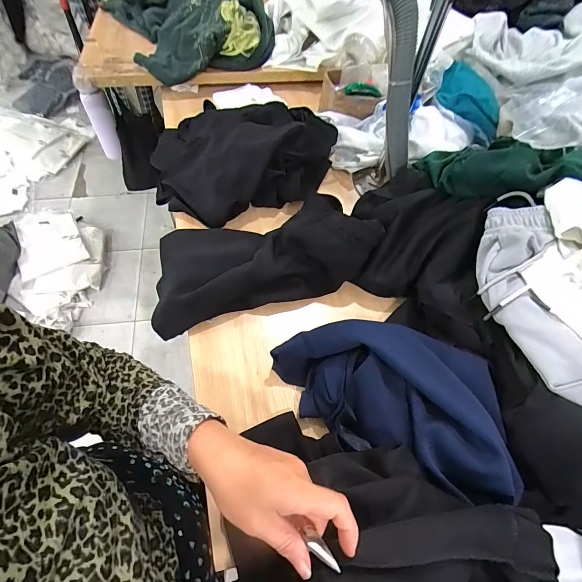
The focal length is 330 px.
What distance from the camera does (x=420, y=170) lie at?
64.6 cm

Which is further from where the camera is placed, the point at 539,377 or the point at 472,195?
the point at 472,195

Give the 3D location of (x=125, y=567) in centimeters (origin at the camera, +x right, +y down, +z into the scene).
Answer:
(-12.5, 20.8, 22.4)

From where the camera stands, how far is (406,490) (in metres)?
0.324

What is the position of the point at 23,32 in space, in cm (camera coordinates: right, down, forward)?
(-154.6, -146.7, 191.3)

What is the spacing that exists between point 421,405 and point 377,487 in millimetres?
114

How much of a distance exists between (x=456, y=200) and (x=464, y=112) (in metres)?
0.359

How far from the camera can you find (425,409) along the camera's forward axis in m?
0.398

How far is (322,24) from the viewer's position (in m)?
0.976

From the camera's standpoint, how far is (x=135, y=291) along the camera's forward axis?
1405 mm

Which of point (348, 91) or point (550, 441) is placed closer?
point (550, 441)

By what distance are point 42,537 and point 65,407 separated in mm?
95

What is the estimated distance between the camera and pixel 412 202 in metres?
0.628

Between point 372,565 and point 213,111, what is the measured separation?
0.889 m

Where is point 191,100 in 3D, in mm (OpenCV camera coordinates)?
(-263, -487, 883)

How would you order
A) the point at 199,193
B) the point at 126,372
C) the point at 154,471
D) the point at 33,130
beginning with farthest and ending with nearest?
the point at 33,130 → the point at 199,193 → the point at 154,471 → the point at 126,372

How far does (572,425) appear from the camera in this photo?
379mm

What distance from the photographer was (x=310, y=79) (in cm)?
99.2

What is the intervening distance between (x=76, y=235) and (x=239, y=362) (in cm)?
128.3

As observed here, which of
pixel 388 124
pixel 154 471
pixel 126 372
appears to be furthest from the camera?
pixel 388 124

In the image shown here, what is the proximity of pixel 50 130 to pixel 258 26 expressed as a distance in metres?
1.425

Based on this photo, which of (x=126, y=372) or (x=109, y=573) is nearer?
(x=109, y=573)

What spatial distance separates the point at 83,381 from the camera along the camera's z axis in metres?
0.288
